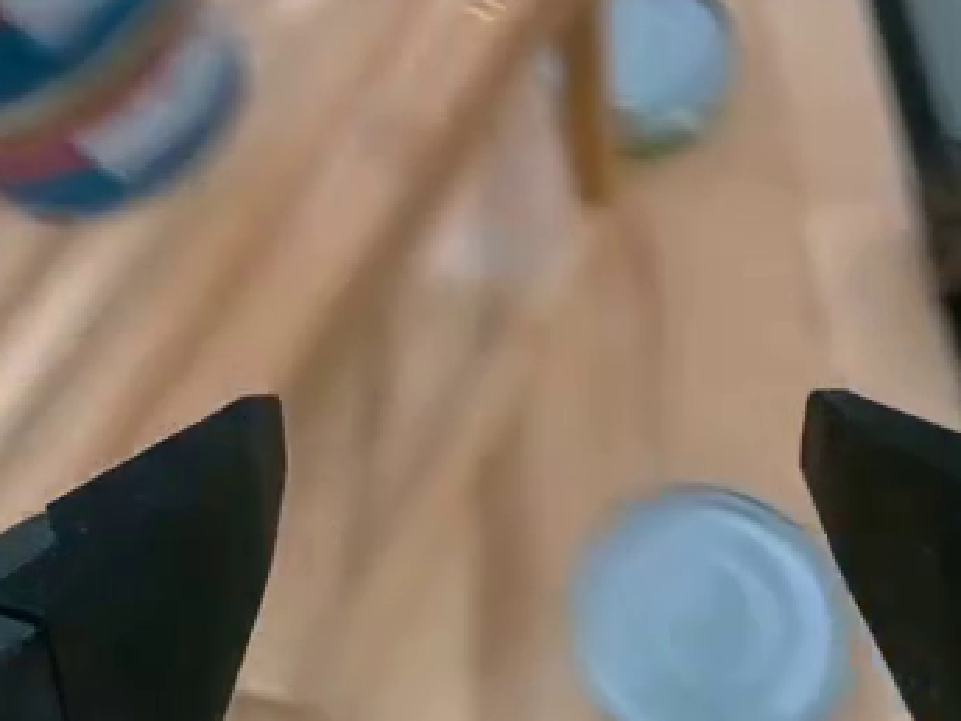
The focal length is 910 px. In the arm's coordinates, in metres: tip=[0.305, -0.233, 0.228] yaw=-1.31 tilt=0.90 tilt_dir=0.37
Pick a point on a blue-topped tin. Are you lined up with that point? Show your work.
Blue-topped tin: pixel (710, 618)
Going straight down, the gripper lands at: (580, 680)
Offset right in the image ≈ 0.043 m
Offset up in the image ≈ 0.017 m
Image right, in the arm's axes = (cos(yaw), sin(yaw)) = (cos(-1.31), sin(-1.31)) = (0.258, -0.966)
Image up, in the arm's axes = (-sin(yaw), cos(yaw)) = (0.966, 0.258)
Move = offset right · image right + offset up · image up = 0.043 · (0.258, -0.966) + 0.017 · (0.966, 0.258) = (0.028, -0.037) m
New position = tip + move = (0.305, -0.233) + (0.028, -0.037) = (0.333, -0.270) m
Distance to move = √(0.028² + (-0.037)²) = 0.046 m
Lined up (within 0.02 m)? 0.046 ≥ 0.02, so no
